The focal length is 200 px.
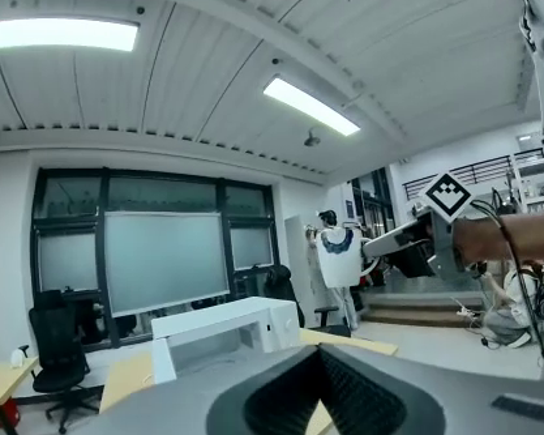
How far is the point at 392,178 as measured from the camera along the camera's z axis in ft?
22.32

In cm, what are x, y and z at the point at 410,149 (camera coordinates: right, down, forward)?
(232.1, -128.4, 285.2)

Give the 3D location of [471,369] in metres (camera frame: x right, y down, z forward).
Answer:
(1.658, 1.283, 0.815)

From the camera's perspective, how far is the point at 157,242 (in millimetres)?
2702

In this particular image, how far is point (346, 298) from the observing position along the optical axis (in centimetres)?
265.3

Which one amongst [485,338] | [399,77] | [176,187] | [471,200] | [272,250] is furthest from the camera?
[272,250]

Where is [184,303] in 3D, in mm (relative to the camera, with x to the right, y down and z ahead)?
(-1310, 1192, 2675)

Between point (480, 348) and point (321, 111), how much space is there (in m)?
2.98

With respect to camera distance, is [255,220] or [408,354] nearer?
[408,354]

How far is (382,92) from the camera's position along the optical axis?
199.7 cm

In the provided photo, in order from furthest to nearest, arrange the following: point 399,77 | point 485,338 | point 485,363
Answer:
point 399,77, point 485,338, point 485,363

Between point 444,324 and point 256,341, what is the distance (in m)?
2.66

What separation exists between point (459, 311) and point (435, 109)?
297.4 cm

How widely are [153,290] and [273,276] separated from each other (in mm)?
1924

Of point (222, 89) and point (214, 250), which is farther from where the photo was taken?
point (214, 250)

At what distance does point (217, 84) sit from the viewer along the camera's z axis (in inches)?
75.59

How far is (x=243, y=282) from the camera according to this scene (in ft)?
10.62

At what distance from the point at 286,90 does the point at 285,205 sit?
2255 millimetres

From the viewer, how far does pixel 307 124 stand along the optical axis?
8.875 ft

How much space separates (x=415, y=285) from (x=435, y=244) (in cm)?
422.1

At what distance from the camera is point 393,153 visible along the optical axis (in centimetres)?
310.9

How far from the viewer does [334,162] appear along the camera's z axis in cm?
389.7
